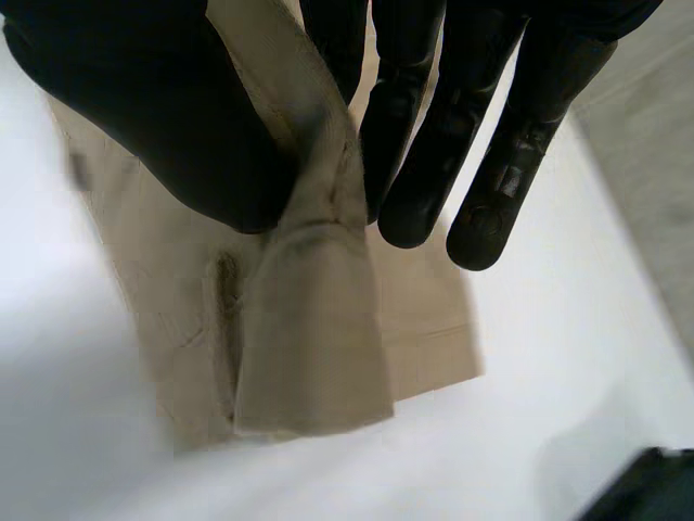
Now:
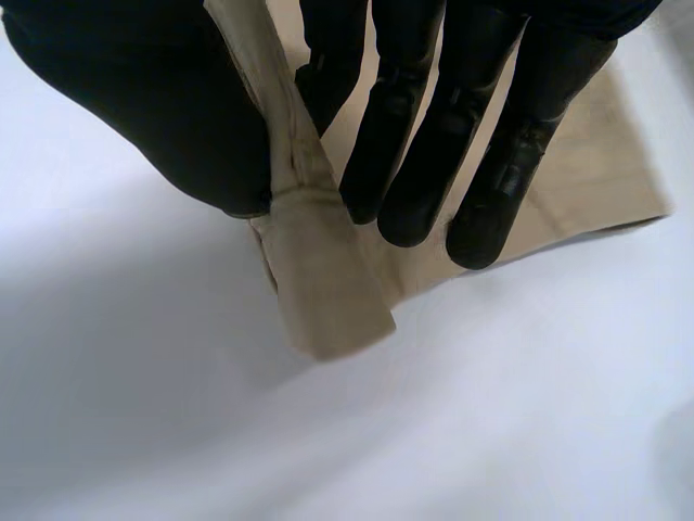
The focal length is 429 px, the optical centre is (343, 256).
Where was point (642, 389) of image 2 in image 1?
[528, 421]
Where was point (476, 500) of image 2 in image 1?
[385, 505]
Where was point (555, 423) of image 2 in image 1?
[453, 448]
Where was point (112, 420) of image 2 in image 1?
[119, 438]
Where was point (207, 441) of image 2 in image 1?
[185, 454]
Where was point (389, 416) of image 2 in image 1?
[320, 439]
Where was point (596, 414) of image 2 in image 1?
[488, 441]
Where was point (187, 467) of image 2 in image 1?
[170, 473]
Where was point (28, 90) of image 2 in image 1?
[68, 199]
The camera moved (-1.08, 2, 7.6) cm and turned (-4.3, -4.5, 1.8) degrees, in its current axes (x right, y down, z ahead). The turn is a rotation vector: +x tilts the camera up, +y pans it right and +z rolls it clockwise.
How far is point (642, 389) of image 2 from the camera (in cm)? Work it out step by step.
Same point in image 1: (528, 421)
Lens distortion: small
With the camera's turn undone = (528, 421) rotated by (4.3, 4.5, -1.8) degrees = (569, 384)
Shift in x = 569 - 642 = -73 px
Pixels from centre = 569 - 343 = 226 px
Depth = (focal length * move right - pixels from centre * move ahead) / shift = (429 * (-1.08) - 226 * 7.6) / (-73) = (-463.32 - 1717.6) / (-73) = -2180.92 / (-73) = 29.9 cm
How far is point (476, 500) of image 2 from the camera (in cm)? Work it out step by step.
Same point in image 1: (385, 505)
Lens distortion: small
With the camera's turn undone = (385, 505) rotated by (4.3, 4.5, -1.8) degrees = (424, 464)
Shift in x = 424 - 476 = -52 px
Pixels from centre = 424 - 343 = 81 px
Depth = (focal length * move right - pixels from centre * move ahead) / shift = (429 * (-1.08) - 81 * 7.6) / (-52) = (-463.32 - 615.6) / (-52) = -1078.92 / (-52) = 20.7 cm
